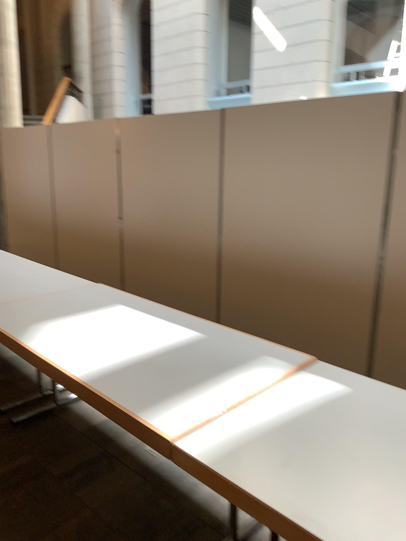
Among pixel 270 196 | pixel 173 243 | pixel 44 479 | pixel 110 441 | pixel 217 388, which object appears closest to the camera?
pixel 217 388

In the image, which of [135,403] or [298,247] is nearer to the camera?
[135,403]

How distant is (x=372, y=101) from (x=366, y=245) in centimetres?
80

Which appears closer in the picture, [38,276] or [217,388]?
[217,388]

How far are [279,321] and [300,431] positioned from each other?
175 cm

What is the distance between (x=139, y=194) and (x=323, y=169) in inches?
70.5

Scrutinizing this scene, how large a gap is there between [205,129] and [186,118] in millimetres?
230

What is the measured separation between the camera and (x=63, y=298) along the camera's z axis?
275 centimetres

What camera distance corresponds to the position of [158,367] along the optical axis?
1.84 m

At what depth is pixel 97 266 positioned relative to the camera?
4.62m

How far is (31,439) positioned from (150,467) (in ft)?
2.45

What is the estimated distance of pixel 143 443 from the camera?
1509mm

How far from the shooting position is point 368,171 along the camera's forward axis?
256 centimetres

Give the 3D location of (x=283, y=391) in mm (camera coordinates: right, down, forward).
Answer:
(301, 470, 1670)

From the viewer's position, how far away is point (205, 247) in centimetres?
355

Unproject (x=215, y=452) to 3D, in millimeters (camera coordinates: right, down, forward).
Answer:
(40, 549, 1316)

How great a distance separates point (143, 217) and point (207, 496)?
2470 mm

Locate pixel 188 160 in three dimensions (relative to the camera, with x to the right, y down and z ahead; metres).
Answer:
(-0.11, -0.82, 3.53)

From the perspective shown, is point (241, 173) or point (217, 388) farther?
point (241, 173)

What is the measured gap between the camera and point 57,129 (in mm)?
4699

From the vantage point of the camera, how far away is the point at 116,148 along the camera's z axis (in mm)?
4129

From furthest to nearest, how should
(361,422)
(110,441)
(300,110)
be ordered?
1. (300,110)
2. (110,441)
3. (361,422)

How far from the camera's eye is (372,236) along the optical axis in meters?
2.60
